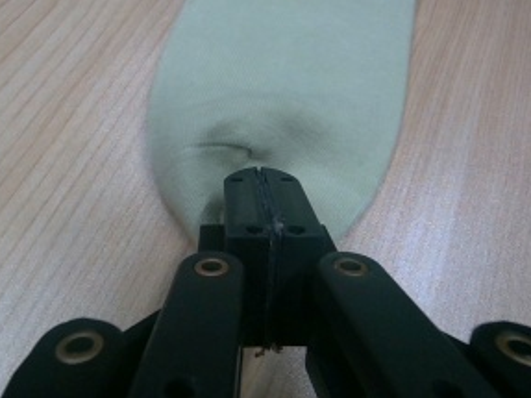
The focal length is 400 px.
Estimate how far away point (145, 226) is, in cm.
11.2
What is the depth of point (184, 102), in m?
0.11
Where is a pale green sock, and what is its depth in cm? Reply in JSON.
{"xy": [278, 95], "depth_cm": 11.2}
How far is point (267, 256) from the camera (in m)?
0.07
